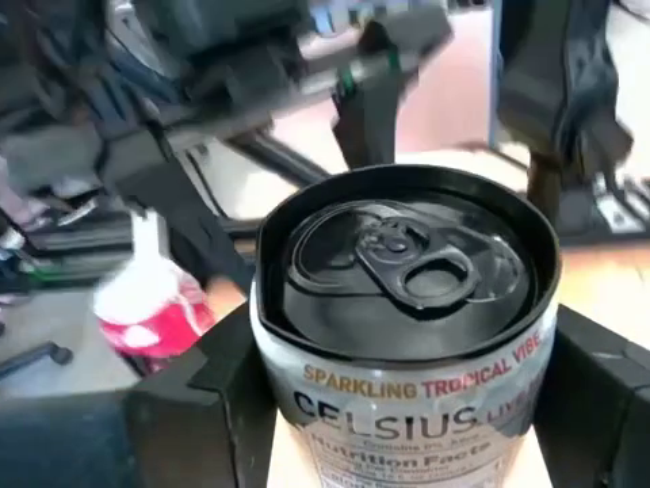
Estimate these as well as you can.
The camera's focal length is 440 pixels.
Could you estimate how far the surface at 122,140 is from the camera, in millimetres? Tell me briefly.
160 millimetres or so.
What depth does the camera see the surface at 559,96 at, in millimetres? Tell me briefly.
Somewhere near 305 millimetres.
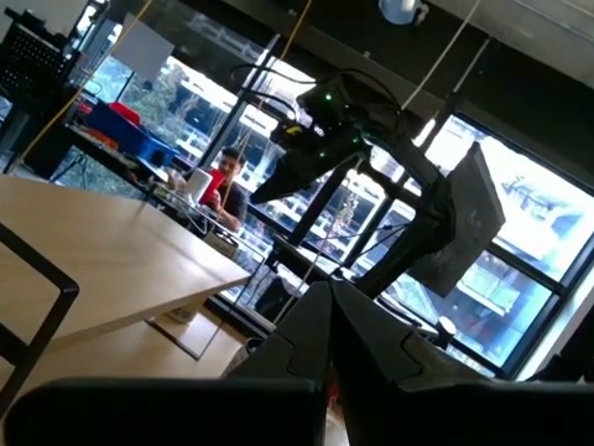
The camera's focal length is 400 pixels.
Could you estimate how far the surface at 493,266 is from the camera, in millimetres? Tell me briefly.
3533 millimetres or so.
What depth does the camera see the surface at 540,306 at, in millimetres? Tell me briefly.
Somewhere near 3485 millimetres.
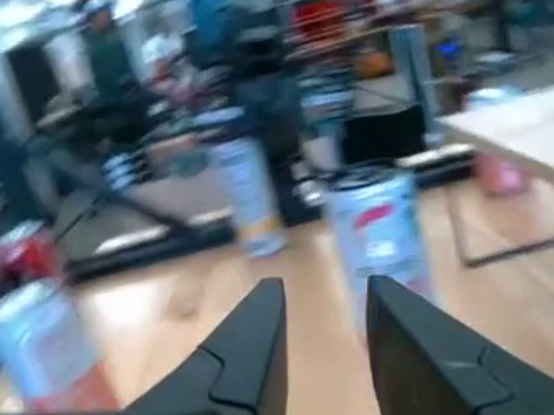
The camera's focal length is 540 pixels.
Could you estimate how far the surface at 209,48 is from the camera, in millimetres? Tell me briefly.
609 millimetres or so.
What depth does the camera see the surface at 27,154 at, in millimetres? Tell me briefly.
Somewhere near 720 millimetres.
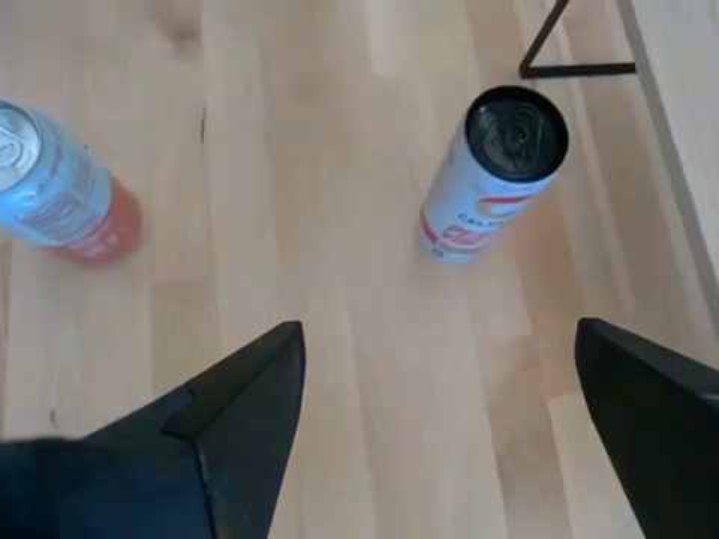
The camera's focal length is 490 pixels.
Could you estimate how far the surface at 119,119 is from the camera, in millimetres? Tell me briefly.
398 millimetres or so.
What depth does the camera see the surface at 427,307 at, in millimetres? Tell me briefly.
Somewhere near 374 millimetres.
